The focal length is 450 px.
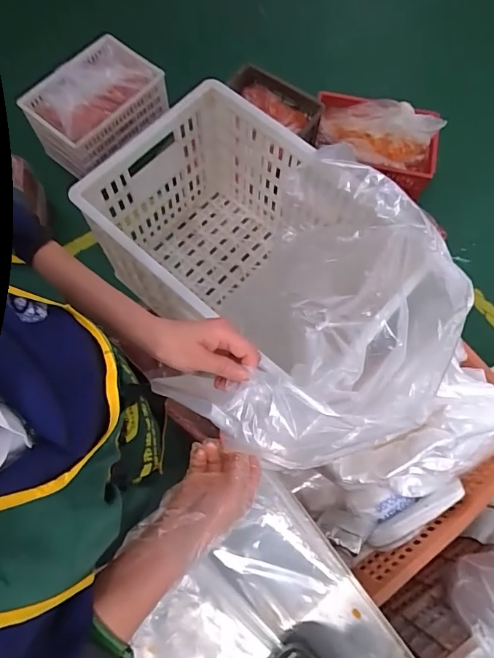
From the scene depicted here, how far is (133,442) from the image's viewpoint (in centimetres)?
50.8

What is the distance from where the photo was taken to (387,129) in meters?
1.51

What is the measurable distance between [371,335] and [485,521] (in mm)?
788

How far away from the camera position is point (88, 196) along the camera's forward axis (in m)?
0.65

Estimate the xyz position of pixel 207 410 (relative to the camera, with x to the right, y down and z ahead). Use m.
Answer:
(-0.042, 0.086, 0.475)

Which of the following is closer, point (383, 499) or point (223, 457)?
point (223, 457)

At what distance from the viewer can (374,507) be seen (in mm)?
874

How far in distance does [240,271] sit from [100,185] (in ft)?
1.04

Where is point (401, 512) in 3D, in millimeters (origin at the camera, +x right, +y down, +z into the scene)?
(295, 352, 855)

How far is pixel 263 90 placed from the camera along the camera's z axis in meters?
1.36

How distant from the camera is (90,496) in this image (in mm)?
331

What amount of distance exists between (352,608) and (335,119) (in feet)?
5.08

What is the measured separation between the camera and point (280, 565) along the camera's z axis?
0.62 metres

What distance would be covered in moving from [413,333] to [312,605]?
0.39 meters

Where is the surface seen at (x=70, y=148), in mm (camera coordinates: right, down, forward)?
(-610, -623, 1545)

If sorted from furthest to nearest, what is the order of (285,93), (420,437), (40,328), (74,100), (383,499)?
(74,100) → (285,93) → (383,499) → (420,437) → (40,328)

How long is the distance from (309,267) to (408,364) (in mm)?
205

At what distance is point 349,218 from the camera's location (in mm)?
701

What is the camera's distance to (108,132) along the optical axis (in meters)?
1.59

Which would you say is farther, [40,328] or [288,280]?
[288,280]

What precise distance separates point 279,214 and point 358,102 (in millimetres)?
1000

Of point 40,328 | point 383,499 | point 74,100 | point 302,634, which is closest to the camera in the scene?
point 40,328

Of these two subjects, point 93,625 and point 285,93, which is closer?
point 93,625
